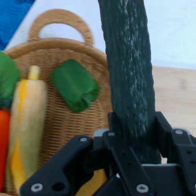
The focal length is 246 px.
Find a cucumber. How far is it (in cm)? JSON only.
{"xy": [130, 73], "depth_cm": 16.9}
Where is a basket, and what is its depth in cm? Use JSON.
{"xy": [95, 65], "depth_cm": 43.6}
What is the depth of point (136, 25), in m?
0.17
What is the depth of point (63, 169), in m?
0.12
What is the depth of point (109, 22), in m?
0.17
